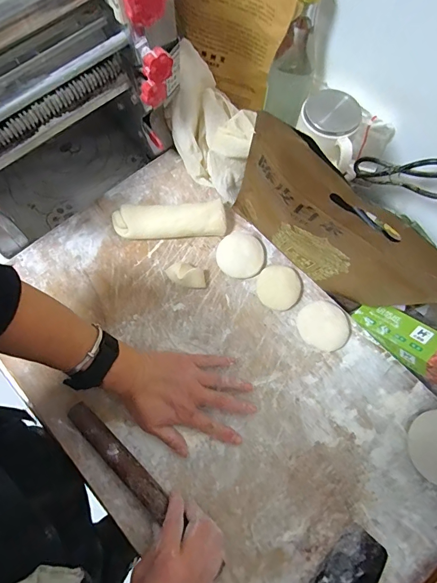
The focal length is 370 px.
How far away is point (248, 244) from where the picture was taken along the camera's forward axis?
0.525 m

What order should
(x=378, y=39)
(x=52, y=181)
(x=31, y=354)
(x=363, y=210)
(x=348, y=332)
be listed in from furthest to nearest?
1. (x=378, y=39)
2. (x=52, y=181)
3. (x=348, y=332)
4. (x=31, y=354)
5. (x=363, y=210)

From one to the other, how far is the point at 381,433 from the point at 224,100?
20.05 inches

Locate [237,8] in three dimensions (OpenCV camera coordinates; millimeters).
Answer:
(26, -390, 505)

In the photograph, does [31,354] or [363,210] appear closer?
[363,210]

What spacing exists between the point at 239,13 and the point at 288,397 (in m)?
0.528

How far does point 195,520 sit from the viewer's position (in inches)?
15.27

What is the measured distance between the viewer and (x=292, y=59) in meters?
0.483

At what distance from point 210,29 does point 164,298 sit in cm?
40.2

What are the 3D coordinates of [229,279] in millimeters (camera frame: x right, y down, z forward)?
(16, -17, 521)

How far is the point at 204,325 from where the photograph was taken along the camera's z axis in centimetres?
49.9

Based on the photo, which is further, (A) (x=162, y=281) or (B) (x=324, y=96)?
(A) (x=162, y=281)

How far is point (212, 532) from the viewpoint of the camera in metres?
0.383

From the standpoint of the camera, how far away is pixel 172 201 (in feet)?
1.819

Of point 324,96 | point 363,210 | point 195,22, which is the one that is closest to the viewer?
point 363,210

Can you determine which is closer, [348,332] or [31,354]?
[31,354]

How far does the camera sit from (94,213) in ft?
1.814

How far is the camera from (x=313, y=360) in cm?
48.4

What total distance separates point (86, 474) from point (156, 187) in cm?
40.9

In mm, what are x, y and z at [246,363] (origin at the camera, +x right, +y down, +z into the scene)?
(37, 95, 483)

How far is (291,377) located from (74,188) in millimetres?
461

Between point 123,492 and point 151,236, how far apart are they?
333 millimetres

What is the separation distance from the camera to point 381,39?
6.190 ft
